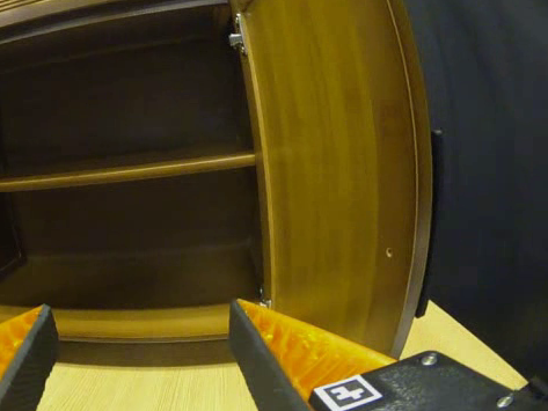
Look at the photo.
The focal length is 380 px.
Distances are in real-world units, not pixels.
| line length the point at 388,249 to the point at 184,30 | 58.5 cm |
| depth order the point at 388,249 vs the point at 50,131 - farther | The point at 50,131 |
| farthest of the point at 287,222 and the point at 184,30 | The point at 184,30 |
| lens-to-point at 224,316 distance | 60.2 cm |
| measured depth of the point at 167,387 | 53.8 cm |
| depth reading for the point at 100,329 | 54.5 cm |
